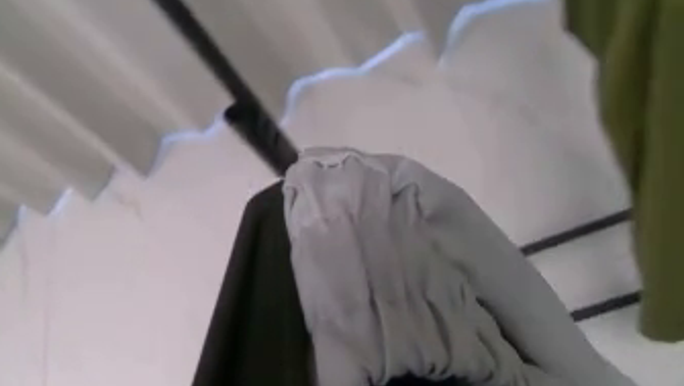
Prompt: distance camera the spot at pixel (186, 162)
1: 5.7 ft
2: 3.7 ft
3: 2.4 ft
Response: 1

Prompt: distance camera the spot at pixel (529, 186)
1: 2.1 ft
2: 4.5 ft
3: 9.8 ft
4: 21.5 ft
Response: 2

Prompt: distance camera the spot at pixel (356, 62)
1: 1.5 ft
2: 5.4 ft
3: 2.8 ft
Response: 2

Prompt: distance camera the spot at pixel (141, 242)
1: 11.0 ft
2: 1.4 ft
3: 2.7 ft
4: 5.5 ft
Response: 4

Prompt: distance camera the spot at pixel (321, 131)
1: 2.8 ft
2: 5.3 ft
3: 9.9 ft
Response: 2

